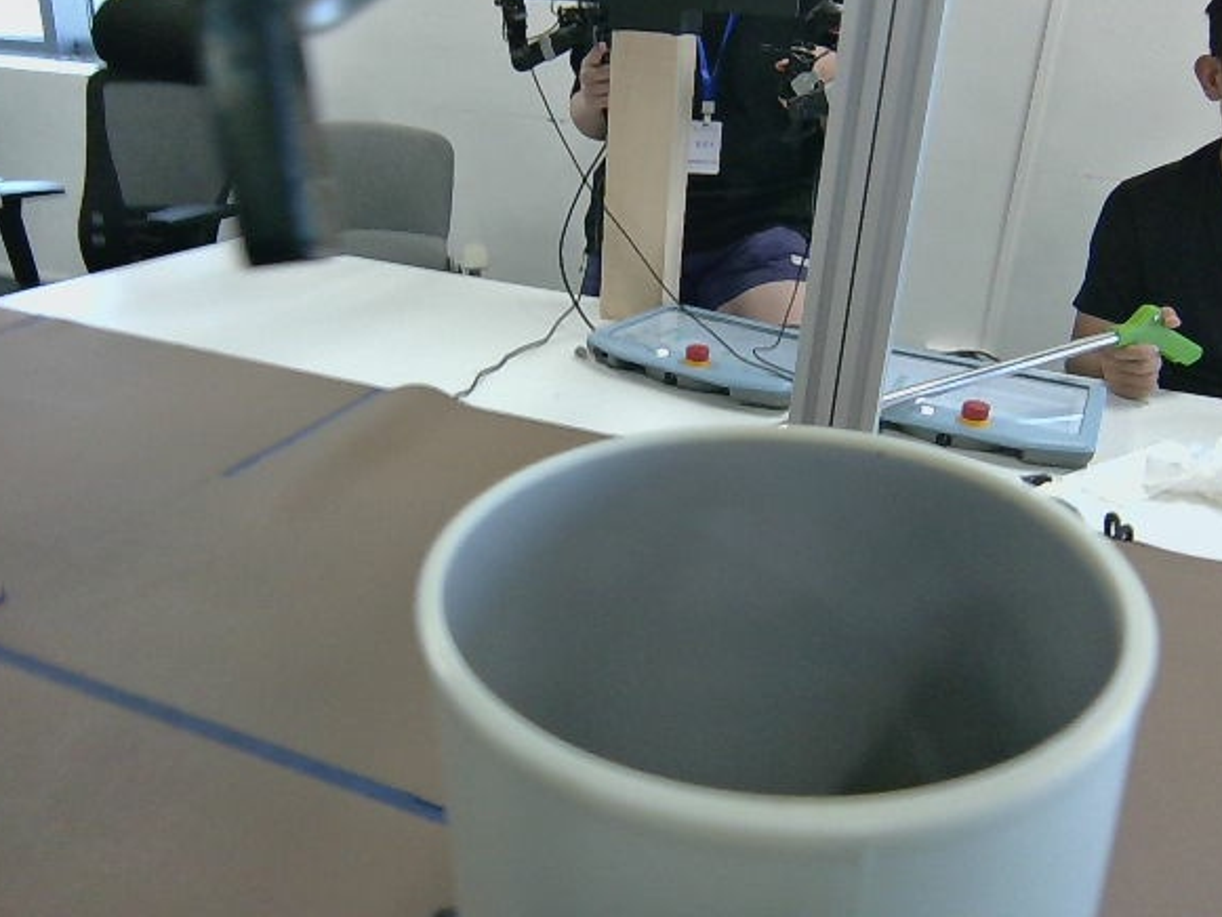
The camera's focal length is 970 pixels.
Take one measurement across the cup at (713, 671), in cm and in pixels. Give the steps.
Actual size ≈ 11.9 cm
Opposite edges: (430, 671), (1155, 671)
Size in the image = 1155 - 430 = 725 px
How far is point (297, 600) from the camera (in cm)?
55.7
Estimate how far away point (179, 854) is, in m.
0.389
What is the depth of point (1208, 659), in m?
0.556
